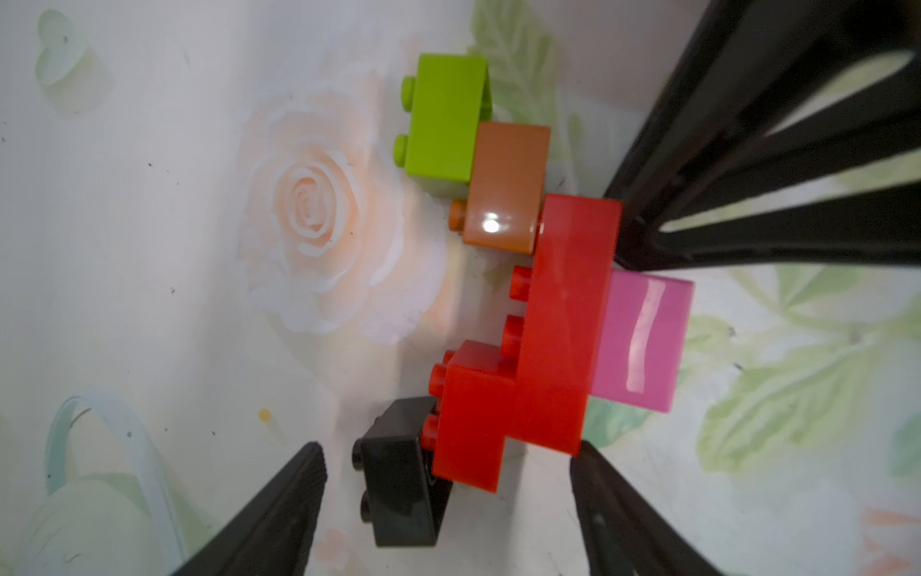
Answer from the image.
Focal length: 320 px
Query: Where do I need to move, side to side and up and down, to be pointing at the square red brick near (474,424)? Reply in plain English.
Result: The gripper is lined up with the square red brick near (474,424) once it moves 0.7 cm right and 0.9 cm up.
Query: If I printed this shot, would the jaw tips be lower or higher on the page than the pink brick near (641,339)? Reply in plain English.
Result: In the shot, the jaw tips appear lower than the pink brick near (641,339).
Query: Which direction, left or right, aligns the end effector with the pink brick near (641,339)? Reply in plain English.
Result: Aligning the TCP with the pink brick near (641,339) requires a shift to the right.
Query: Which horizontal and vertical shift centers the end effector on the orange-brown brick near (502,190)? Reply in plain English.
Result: Aiming the tool tip at the orange-brown brick near (502,190) without moving forward requires 1.5 cm right and 6.8 cm up.
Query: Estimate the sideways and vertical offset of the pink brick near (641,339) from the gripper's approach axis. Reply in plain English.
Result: In the end effector's frame, pointing the fingers straight at the pink brick near (641,339) calls for a shift of 5.2 cm right and 3.5 cm up.
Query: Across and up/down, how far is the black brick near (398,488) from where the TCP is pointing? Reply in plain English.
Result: To center the black brick near (398,488) on the tool axis, the gripper moves 1.7 cm left and 1.4 cm down.
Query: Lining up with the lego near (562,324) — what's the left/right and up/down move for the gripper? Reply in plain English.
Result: You point straight at the lego near (562,324) after moving 3.1 cm right and 3.8 cm up.
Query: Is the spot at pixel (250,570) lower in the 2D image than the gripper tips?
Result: Yes.
